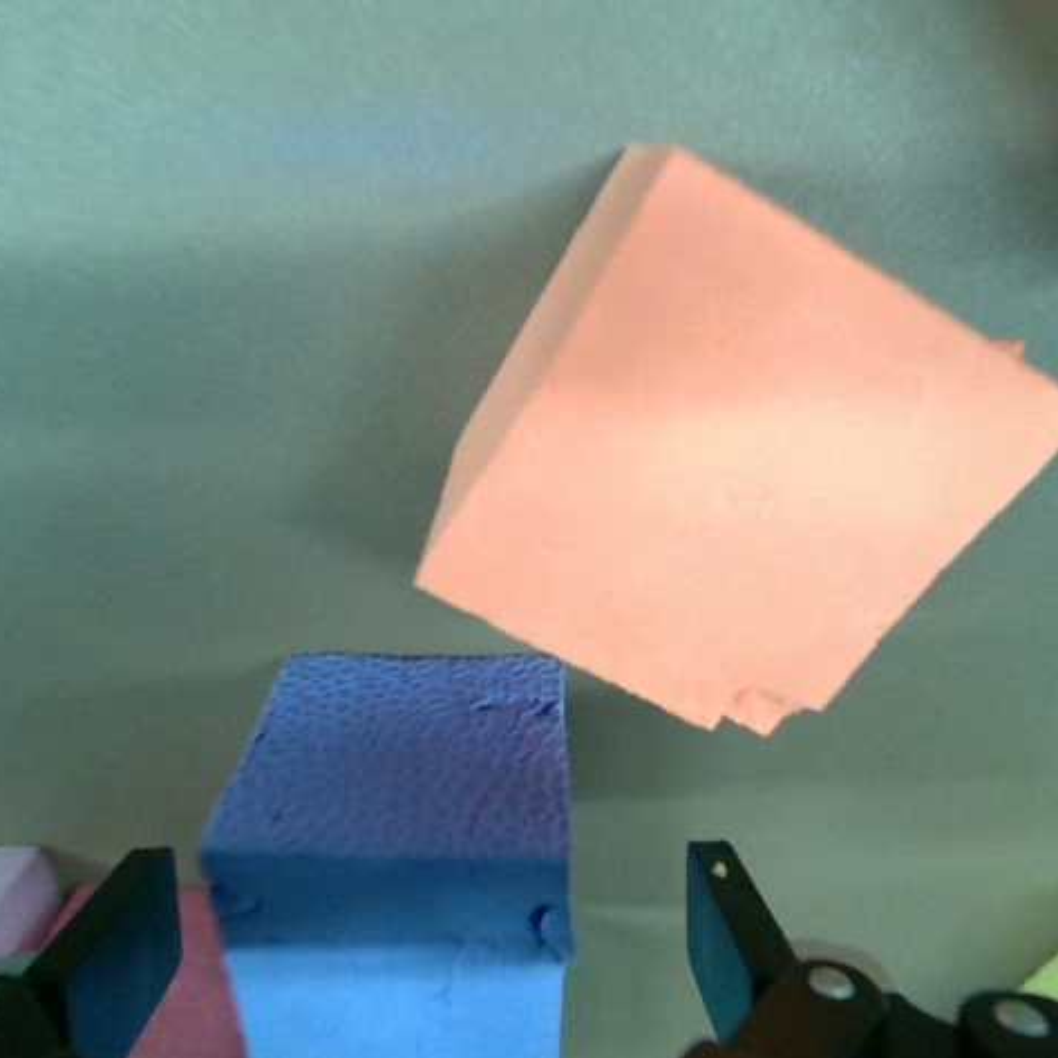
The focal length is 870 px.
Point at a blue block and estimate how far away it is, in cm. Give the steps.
Position in the image: (385, 844)
Opposite edges: (204, 864), (567, 864)
Apparent size = 567 − 204 = 363 px
Physical size ≈ 5.7 cm
Depth = focal length × physical size / apparent size = 870 × 5.7 / 363 = 13.7 cm
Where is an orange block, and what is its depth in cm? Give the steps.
Position in the image: (734, 446)
Opposite edges: (623, 685), (865, 265)
Apparent size = √((865 − 623)² + (685 − 265)²) = 485 px
Physical size ≈ 6.1 cm
Depth = focal length × physical size / apparent size = 870 × 6.1 / 485 = 10.9 cm
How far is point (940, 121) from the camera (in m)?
0.14
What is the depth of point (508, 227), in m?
0.15
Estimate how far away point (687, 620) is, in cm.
11.5
